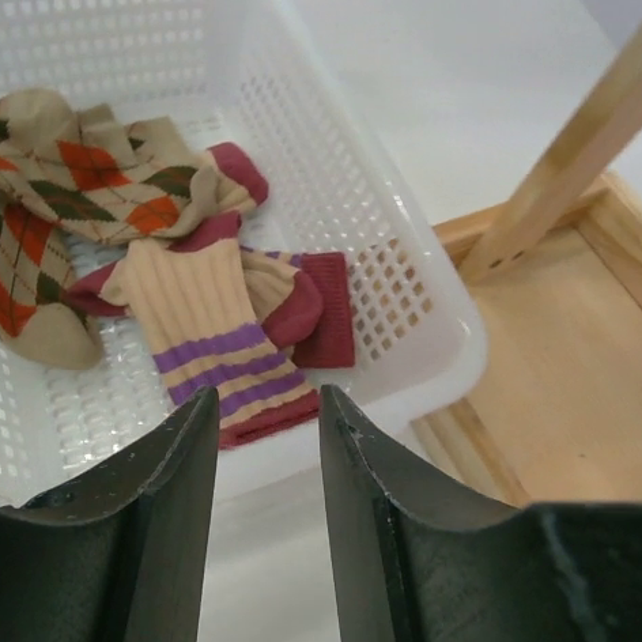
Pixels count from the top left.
How much more forward travel do the fingers need to be level with the rack post at (588, 136)? Answer: 16.8 cm.
gripper pushed 8.9 cm where it points... still short of the tray at (567, 381)? Answer yes or no. Answer: Yes.
Current distance from fingertips to the white basket at (431, 361)? Answer: 15.9 cm.
distance left right from fingers to the tray at (567, 381)? Answer: 20.4 cm to the right.
